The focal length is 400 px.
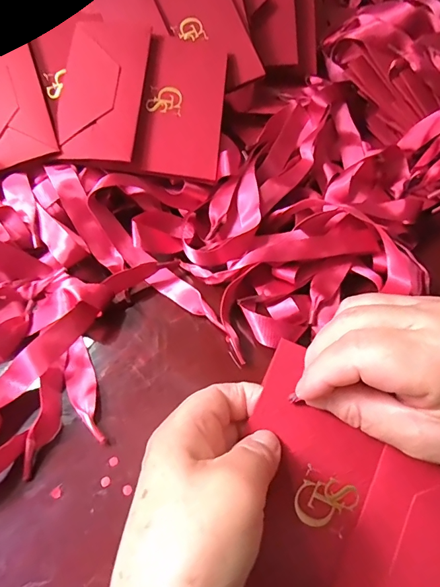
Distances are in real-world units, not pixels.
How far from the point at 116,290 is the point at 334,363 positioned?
17.5 cm

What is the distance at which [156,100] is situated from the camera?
1.153 ft

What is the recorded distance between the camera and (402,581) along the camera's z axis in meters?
0.192

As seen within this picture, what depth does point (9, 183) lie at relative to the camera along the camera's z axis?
31.8 cm

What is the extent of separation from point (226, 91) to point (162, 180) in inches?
4.23

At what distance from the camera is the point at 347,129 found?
37.8cm

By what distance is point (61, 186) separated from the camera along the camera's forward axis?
31.4 cm

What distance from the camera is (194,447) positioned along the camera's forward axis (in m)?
0.171

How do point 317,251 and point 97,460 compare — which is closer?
point 97,460

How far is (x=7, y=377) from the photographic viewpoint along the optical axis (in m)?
0.258

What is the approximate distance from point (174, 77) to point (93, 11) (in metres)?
0.106

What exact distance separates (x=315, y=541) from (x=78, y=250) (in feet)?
0.794

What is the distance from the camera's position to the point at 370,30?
0.362m

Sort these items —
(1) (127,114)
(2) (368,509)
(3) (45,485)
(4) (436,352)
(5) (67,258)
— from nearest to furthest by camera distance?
(4) (436,352), (2) (368,509), (3) (45,485), (5) (67,258), (1) (127,114)

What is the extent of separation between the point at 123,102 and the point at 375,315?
0.280 m

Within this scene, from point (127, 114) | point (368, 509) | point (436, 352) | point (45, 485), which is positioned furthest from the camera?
point (127, 114)

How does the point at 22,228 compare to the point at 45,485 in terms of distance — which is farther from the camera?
the point at 22,228

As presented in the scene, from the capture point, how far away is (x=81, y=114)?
33.7 cm

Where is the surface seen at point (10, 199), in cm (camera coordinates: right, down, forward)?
(-16.4, -7.4, 31.2)

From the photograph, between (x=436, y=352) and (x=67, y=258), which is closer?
(x=436, y=352)

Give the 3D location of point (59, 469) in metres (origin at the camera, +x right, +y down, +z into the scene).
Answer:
(-0.098, 0.106, 0.241)

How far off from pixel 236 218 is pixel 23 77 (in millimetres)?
219

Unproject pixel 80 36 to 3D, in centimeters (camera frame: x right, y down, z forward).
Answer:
(-12.7, -23.3, 36.0)
